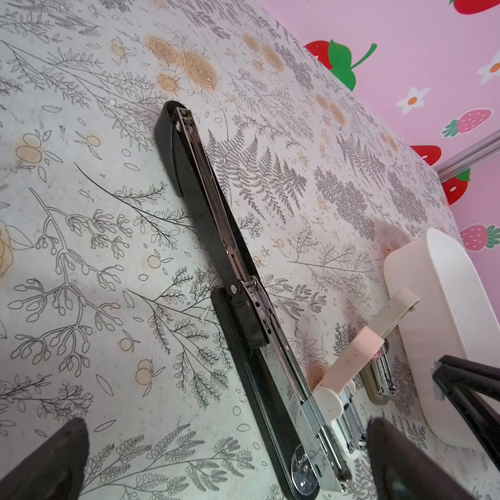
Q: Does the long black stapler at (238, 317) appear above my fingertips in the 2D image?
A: yes
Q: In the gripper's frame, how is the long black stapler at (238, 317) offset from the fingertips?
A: 0.3 inches right, then 1.3 inches down, then 4.2 inches forward
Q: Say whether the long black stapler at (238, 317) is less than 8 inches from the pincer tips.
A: yes
